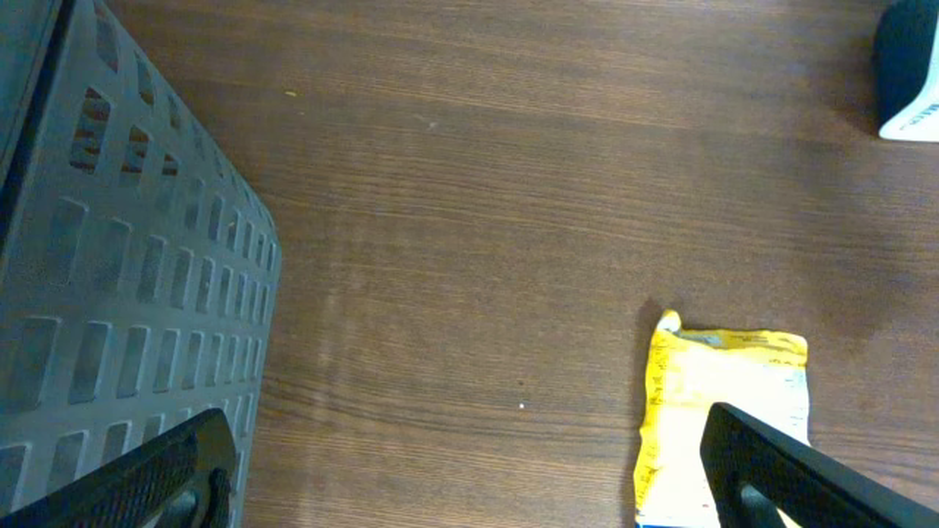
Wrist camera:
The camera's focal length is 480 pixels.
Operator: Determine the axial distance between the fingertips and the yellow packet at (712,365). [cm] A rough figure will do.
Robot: 21 cm
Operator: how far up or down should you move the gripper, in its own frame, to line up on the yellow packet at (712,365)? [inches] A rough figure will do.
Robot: down 6 in
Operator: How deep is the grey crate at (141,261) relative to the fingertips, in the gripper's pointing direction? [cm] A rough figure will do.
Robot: 10 cm
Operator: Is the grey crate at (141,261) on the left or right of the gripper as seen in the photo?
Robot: left
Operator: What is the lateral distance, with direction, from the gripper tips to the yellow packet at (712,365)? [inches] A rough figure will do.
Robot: right 7 in
